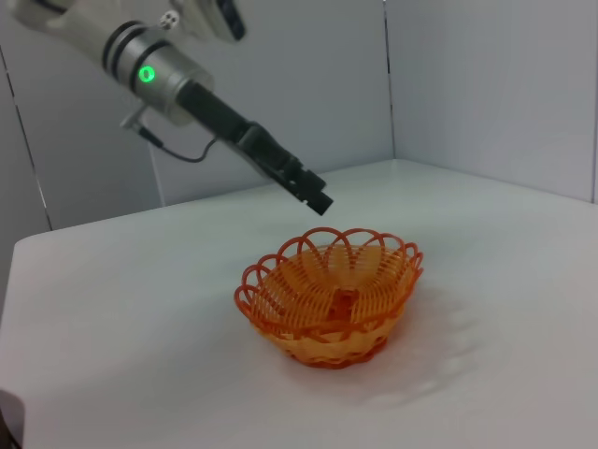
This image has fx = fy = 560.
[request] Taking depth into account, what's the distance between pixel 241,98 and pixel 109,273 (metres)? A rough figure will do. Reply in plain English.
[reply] Between pixel 241,98 and pixel 109,273, the distance is 0.37 m.
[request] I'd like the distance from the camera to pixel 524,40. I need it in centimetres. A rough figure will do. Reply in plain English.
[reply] From the lens, pixel 524,40 is about 65 cm away.
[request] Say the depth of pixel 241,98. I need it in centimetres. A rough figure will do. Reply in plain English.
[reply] Along the camera's viewing axis, pixel 241,98 is 86 cm out.
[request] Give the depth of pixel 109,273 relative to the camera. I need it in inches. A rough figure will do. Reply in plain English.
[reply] Pixel 109,273 is at a depth of 23 in.
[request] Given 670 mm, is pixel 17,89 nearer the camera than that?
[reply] no
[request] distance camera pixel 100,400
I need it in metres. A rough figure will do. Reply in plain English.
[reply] Pixel 100,400 sits 0.36 m from the camera.
